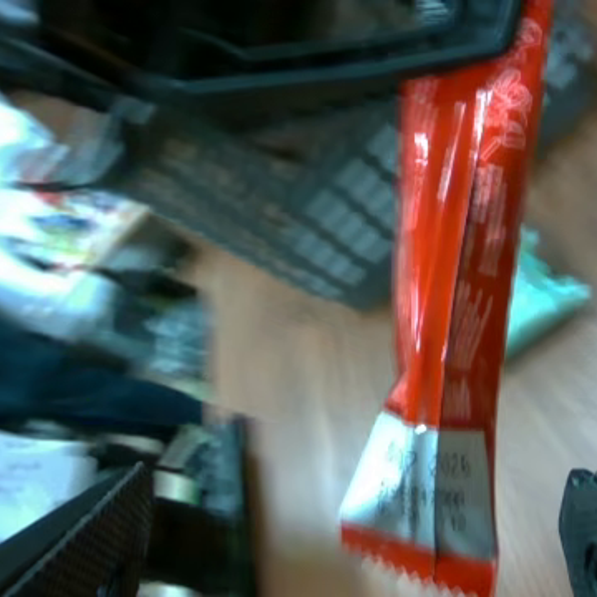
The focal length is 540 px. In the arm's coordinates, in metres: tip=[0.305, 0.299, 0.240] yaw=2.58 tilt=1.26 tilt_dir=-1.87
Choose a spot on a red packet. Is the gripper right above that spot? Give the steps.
Red packet: pixel (418, 503)
Spot straight below the gripper: (451, 542)
Gap right in the image ≈ -0.004 m
Gap up in the image ≈ 0.007 m
Image right, in the arm's axes = (cos(yaw), sin(yaw)) = (cos(2.58), sin(2.58)) = (-0.846, 0.533)
Image up, in the arm's axes = (-sin(yaw), cos(yaw)) = (-0.533, -0.846)
Move = gap right × image right + gap up × image up = -0.004 × (-0.846, 0.533) + 0.007 × (-0.533, -0.846) = (0.000, -0.008) m
New position = tip + move = (0.305, 0.299) + (0.000, -0.008) = (0.305, 0.291) m
Distance to move = √(0.000² + (-0.008)²) = 0.008 m
Lined up (within 0.02 m)? 0.008 < 0.02, so yes
